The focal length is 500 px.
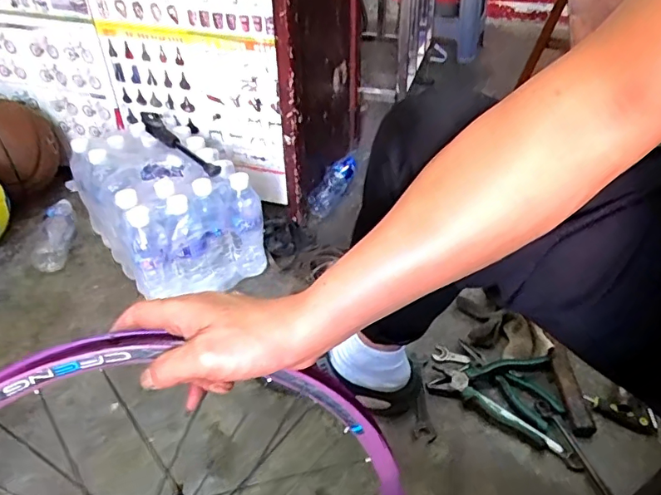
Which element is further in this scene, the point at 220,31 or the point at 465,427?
the point at 220,31

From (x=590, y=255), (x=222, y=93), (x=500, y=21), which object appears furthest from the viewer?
(x=500, y=21)

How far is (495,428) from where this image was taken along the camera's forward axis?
0.737 metres

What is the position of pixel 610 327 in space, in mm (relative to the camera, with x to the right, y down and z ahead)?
(218, 62, 382)

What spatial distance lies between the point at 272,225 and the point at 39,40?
2.043 ft

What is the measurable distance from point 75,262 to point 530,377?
89.6cm

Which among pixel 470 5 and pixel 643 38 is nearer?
pixel 643 38

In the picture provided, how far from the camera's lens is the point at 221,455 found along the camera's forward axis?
722 mm

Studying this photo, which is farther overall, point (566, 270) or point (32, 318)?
point (32, 318)

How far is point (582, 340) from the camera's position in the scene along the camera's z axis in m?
0.399

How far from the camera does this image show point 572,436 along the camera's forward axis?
2.362 ft

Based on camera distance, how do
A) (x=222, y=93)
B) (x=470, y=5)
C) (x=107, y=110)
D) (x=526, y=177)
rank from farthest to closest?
(x=470, y=5), (x=107, y=110), (x=222, y=93), (x=526, y=177)

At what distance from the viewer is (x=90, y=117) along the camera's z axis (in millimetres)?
1178

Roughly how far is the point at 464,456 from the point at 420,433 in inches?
2.68

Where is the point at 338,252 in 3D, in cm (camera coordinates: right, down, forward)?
(1.8, 1.1, 105.0)

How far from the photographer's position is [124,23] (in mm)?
997

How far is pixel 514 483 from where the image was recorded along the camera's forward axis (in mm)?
678

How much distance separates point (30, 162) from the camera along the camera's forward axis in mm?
1138

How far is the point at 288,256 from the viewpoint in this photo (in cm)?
103.2

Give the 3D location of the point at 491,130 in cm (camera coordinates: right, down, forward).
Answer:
(10.5, -7.6, 32.3)

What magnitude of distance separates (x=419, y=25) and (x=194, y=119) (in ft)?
2.909

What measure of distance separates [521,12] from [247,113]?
1878 mm

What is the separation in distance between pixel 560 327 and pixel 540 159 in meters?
0.162
